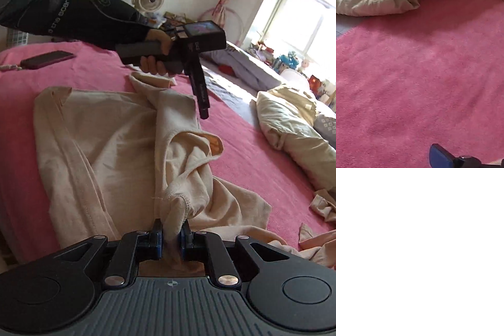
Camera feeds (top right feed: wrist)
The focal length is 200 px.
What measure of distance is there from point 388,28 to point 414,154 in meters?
0.193

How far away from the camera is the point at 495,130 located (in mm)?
179

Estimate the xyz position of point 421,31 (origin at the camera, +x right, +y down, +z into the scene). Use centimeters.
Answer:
(0.4, -7.6, 28.2)

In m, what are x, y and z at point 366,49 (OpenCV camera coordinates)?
(-0.071, -0.047, 0.262)

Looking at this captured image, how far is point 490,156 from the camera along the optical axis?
6.40 inches

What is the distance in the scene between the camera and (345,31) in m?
0.298

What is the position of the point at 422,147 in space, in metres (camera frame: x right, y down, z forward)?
(0.003, 0.056, 0.172)

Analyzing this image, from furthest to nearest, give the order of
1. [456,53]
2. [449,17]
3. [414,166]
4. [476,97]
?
1. [449,17]
2. [456,53]
3. [476,97]
4. [414,166]

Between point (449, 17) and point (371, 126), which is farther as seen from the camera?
point (449, 17)

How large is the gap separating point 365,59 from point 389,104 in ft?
0.260

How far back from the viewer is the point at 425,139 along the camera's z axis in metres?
0.177

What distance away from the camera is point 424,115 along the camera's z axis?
0.635 ft

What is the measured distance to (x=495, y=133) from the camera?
0.177 metres

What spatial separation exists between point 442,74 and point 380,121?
88mm

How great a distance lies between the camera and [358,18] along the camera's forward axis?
316 millimetres

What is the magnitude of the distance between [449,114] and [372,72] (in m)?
0.104

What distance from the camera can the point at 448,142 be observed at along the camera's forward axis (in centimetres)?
17.4

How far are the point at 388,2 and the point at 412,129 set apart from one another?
187mm

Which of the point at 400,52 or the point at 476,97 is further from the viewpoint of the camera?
the point at 400,52

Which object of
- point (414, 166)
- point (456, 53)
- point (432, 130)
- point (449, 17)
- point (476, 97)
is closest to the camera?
point (414, 166)

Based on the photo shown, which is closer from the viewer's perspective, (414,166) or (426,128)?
(414,166)

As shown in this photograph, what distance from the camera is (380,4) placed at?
10.88 inches

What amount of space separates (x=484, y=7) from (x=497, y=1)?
4.5 centimetres
